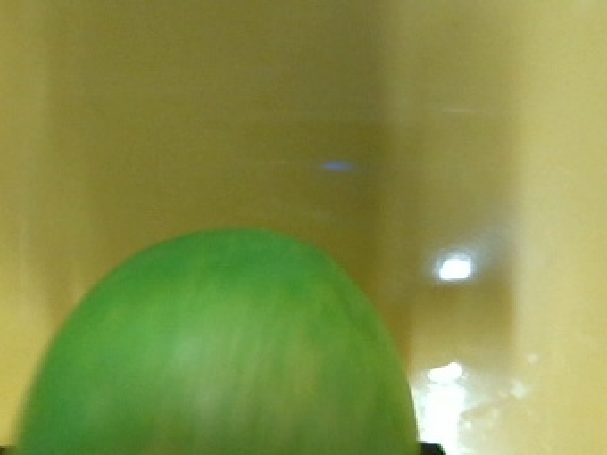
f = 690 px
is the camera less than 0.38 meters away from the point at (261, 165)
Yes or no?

yes

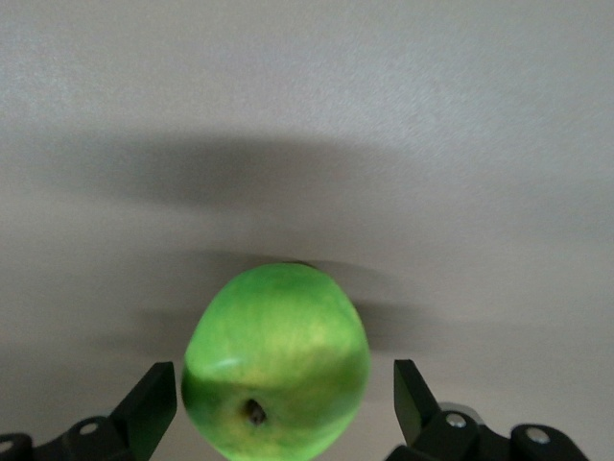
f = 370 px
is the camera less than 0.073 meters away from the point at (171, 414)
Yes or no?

no

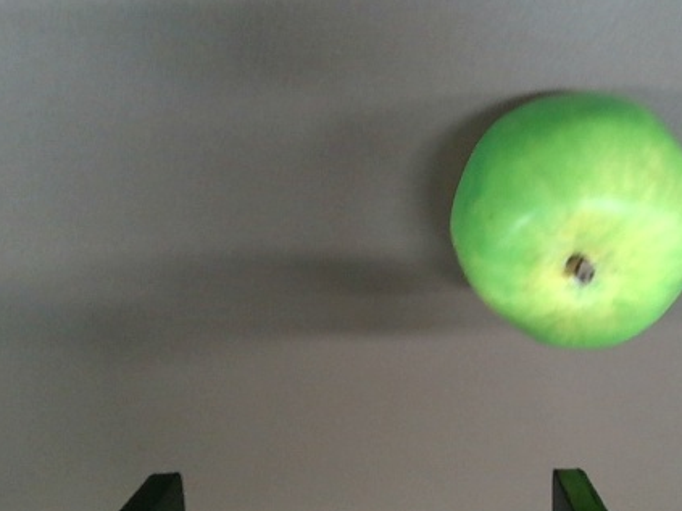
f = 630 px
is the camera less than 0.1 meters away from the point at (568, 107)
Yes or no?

no

